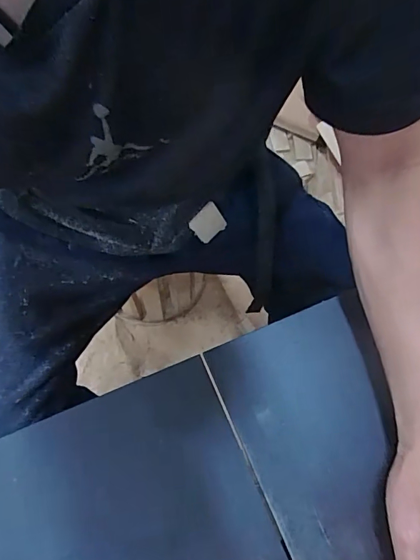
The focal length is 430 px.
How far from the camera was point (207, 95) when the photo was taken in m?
0.27

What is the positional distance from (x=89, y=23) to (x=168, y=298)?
92.4 cm

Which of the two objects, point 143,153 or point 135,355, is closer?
point 143,153

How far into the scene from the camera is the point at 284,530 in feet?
1.12

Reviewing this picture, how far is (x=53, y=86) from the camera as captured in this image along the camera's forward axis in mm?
231

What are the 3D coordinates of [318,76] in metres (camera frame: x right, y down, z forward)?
(0.067, -0.126, 0.266)

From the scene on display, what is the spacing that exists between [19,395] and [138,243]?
0.779 feet

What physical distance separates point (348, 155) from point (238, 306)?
80.9 centimetres

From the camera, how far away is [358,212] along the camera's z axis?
0.34 meters

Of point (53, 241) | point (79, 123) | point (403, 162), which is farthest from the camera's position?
point (53, 241)

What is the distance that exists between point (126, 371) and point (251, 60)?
3.032 feet

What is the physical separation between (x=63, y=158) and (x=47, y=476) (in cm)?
24.9

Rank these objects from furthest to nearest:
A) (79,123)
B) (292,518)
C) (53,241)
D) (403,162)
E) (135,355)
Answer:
1. (135,355)
2. (53,241)
3. (292,518)
4. (403,162)
5. (79,123)

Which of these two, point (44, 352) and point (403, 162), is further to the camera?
point (44, 352)

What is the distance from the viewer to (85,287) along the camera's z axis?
55.6 cm

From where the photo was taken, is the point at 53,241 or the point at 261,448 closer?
the point at 261,448

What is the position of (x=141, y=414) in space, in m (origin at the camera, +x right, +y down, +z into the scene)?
(-0.059, 0.116, 0.371)

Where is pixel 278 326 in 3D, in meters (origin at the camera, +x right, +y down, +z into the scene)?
(0.064, 0.043, 0.401)

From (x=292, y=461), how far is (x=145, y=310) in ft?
2.42

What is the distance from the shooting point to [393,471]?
12.73 inches

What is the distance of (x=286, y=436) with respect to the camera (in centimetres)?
36.8

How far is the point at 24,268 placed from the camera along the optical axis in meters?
0.53

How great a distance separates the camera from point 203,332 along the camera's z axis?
1.13 metres
